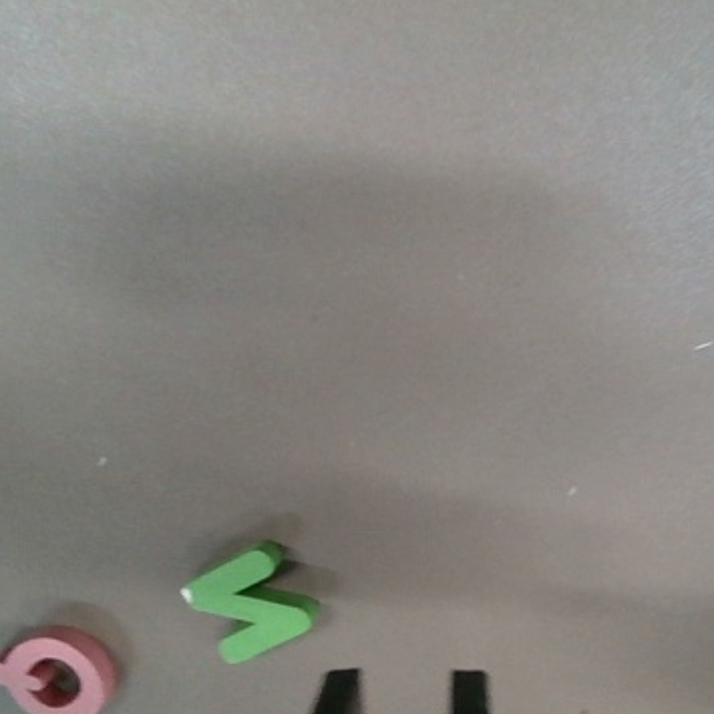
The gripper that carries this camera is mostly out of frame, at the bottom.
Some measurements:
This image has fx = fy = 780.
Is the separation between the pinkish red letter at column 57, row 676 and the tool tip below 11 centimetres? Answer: no
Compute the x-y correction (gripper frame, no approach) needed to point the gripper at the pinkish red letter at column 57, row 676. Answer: left 11.8 centimetres, down 3.1 centimetres
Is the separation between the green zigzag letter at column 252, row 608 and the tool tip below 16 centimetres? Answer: yes
